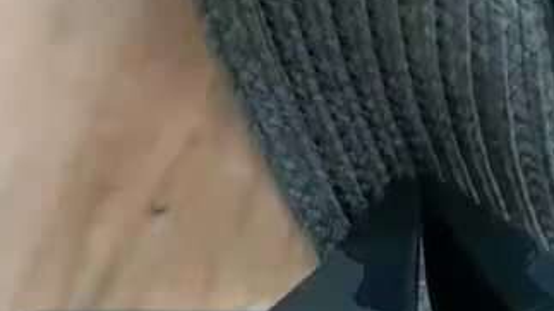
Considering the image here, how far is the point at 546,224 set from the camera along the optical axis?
10.8 cm

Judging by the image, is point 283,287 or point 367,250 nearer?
point 367,250

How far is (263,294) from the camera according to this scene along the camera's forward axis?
10.3 centimetres

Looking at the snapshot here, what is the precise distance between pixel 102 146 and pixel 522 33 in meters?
0.074

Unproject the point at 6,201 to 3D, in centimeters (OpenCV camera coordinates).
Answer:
(-3.9, 0.6, 9.0)

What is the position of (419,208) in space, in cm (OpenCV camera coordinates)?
(2.3, 0.9, 9.0)

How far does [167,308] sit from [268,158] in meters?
0.030

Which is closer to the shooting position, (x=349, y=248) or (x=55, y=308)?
(x=349, y=248)

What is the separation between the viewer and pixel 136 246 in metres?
0.096

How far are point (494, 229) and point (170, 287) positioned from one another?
5.4 centimetres

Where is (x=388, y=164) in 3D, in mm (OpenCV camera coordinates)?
(21, 2, 102)

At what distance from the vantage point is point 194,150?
0.094m

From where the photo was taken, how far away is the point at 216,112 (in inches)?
3.70

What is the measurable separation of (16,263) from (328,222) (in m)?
0.049

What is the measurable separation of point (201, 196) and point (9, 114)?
1.20 inches

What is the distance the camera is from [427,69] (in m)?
0.097

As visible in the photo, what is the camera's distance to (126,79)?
3.53 inches

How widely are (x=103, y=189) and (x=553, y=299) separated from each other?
67 mm

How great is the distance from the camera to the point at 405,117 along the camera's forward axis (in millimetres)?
100

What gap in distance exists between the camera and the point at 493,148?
10.2cm
